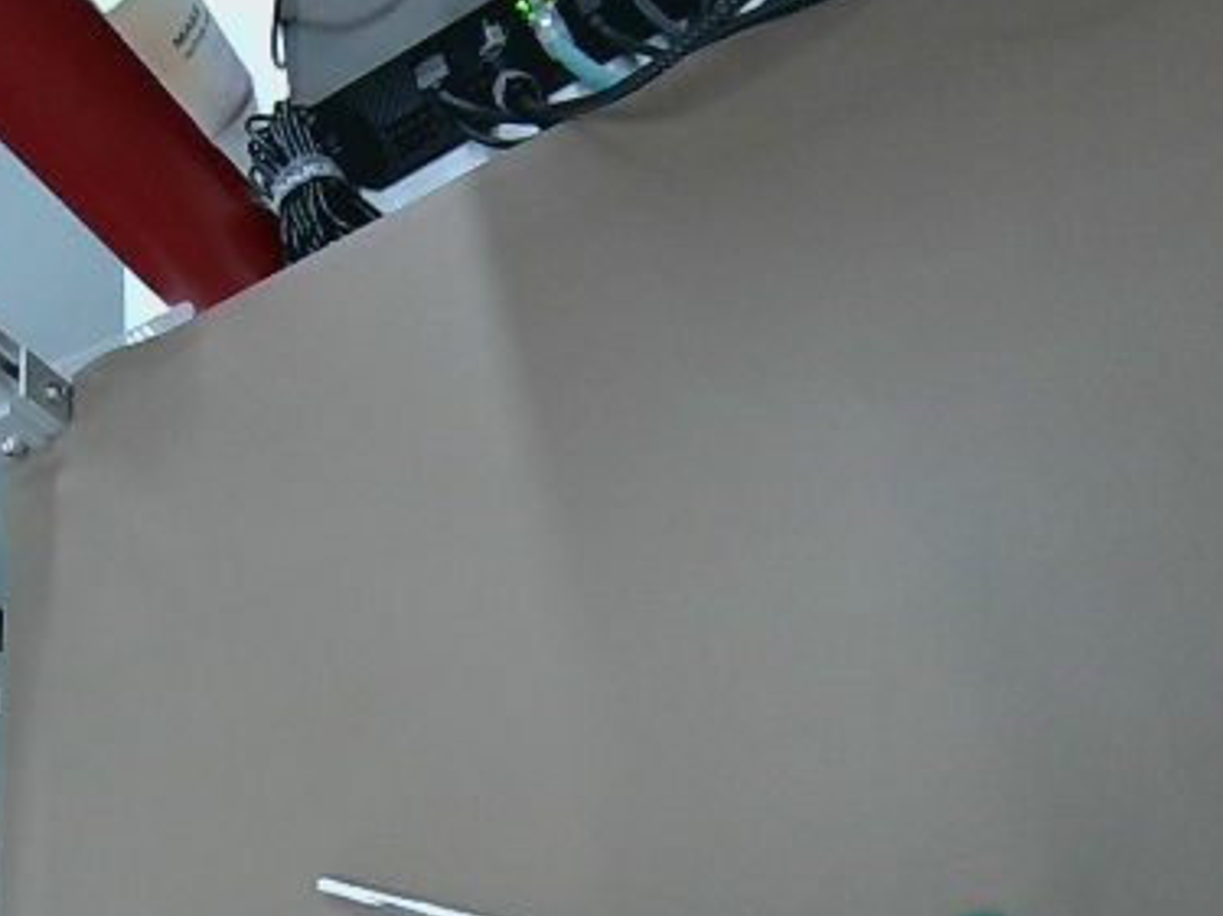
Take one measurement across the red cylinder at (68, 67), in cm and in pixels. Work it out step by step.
Real span ≈ 5.9 cm
Opposite edges: (0, 136), (109, 27)
Apparent span = sqrt((109 - 0)^2 + (136 - 27)^2) = 154 px
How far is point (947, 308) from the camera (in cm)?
43.2
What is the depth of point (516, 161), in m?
0.545
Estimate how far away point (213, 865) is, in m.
0.474
